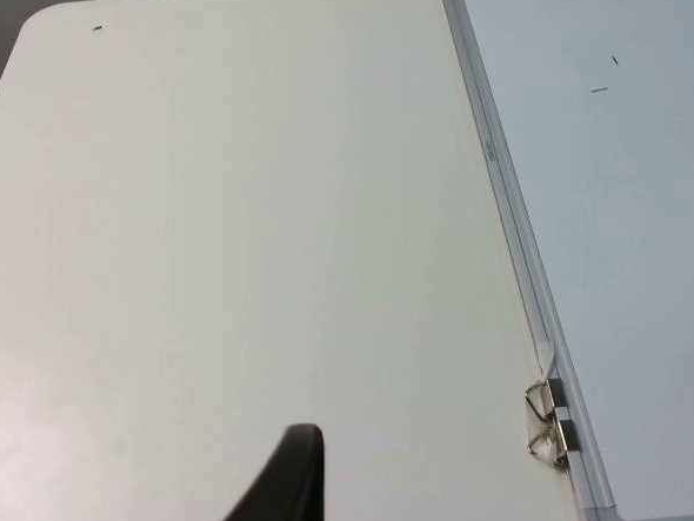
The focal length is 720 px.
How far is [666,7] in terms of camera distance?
0.654m

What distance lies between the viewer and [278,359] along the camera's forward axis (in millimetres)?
467

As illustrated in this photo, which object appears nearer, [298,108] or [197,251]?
[197,251]

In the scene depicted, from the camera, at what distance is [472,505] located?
39.6 centimetres

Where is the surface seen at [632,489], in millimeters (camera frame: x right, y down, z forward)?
(153, 123, 388)

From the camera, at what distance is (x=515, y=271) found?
19.29 inches

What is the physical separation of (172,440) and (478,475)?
0.598ft

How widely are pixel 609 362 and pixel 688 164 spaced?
0.187 meters

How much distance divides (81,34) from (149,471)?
48.4 centimetres

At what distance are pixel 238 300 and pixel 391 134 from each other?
0.196m

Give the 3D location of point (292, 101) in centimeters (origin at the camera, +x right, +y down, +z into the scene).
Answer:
(-4.8, -13.9, 63.2)

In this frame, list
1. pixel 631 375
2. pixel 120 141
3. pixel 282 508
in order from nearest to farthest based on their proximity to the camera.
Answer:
pixel 282 508 → pixel 631 375 → pixel 120 141

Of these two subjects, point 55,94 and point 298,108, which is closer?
point 298,108

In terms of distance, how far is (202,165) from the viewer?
0.591 meters

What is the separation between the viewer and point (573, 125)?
56.9cm

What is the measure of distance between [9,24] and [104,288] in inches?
19.53

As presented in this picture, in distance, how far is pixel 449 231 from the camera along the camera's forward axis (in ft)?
1.712

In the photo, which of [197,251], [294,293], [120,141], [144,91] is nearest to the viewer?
[294,293]

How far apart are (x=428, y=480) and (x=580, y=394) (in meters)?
0.104

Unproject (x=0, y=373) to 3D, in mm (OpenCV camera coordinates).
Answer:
(-227, 74, 480)

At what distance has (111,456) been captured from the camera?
0.434m

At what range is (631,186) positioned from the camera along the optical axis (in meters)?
0.524

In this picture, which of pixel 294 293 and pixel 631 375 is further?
pixel 294 293
